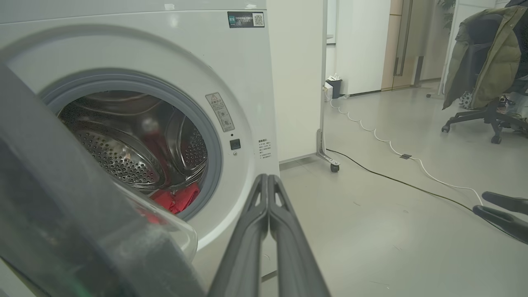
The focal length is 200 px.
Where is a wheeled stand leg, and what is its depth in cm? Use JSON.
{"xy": [321, 149], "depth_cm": 122.0}
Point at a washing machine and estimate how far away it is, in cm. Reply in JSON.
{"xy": [147, 69], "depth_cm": 28.8}
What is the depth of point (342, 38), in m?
2.580
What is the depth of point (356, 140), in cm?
145.6
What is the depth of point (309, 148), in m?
1.187
